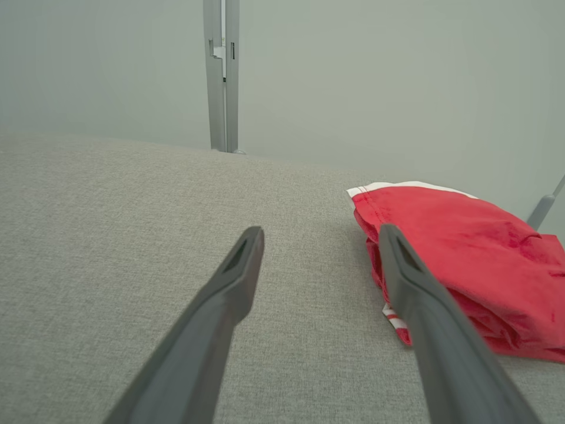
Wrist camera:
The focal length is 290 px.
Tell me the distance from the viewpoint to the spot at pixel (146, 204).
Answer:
about 12.7 in
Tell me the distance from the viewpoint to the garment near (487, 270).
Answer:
about 7.8 in
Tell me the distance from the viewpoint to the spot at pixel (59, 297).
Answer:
about 8.8 in
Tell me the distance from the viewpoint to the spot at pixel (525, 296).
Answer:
about 7.3 in
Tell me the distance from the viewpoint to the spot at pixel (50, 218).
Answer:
about 11.6 in
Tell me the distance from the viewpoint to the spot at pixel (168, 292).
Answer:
about 9.2 in
